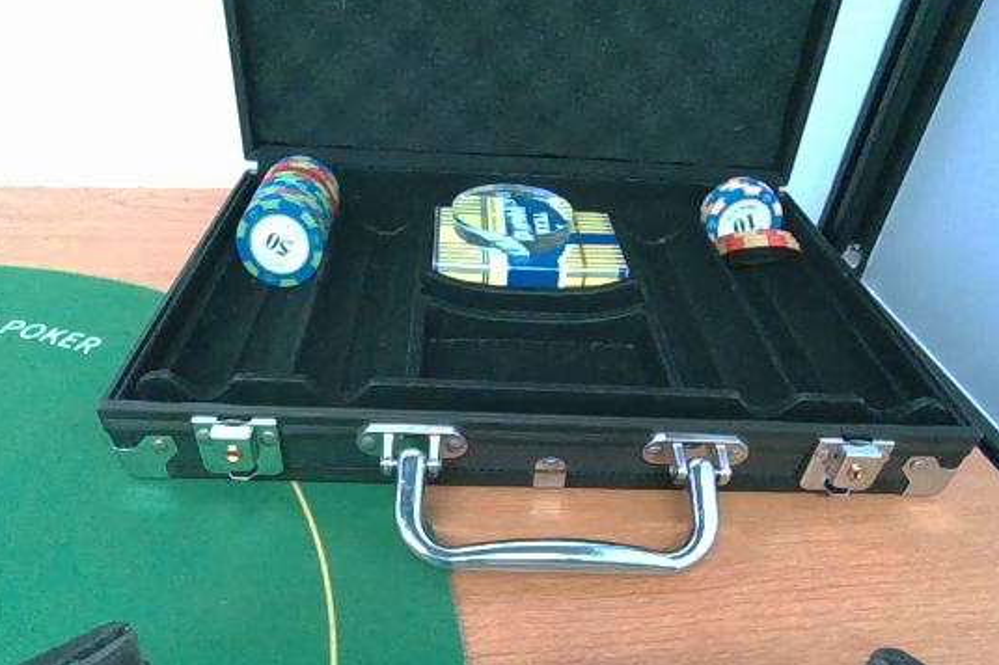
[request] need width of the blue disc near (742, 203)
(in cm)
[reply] 3.9cm
